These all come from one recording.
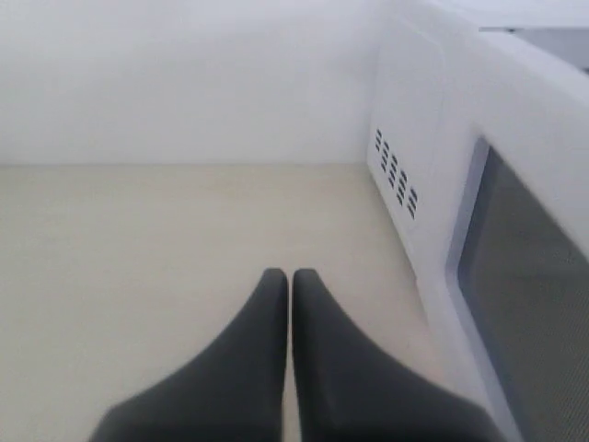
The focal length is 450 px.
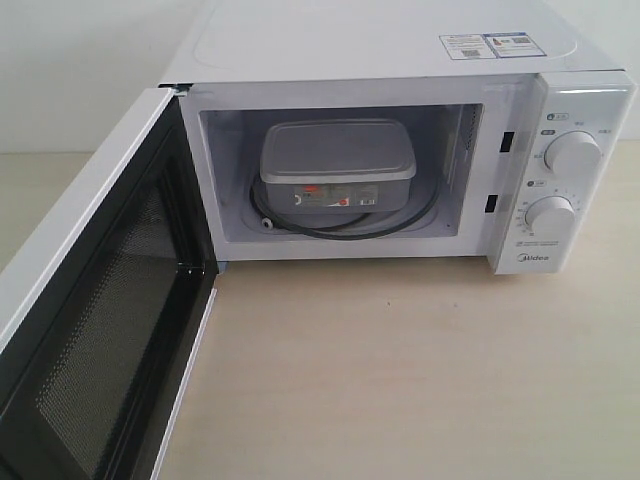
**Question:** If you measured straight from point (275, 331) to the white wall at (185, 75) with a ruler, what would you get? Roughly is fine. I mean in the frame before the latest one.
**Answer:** Approx. 60 centimetres

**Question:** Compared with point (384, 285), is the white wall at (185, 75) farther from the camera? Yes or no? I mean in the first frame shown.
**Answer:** Yes

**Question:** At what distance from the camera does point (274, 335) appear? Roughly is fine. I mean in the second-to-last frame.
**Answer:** Approx. 8 centimetres

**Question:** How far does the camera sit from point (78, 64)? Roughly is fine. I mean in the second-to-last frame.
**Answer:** Approx. 62 centimetres

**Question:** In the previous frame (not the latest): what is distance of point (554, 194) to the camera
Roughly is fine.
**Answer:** Approx. 23 centimetres

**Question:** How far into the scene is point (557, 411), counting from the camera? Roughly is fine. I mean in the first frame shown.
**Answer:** Approx. 25 centimetres

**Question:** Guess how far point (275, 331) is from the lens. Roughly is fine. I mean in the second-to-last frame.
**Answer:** Approx. 8 centimetres

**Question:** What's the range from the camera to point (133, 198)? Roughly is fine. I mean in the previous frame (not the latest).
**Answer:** Approx. 63 centimetres

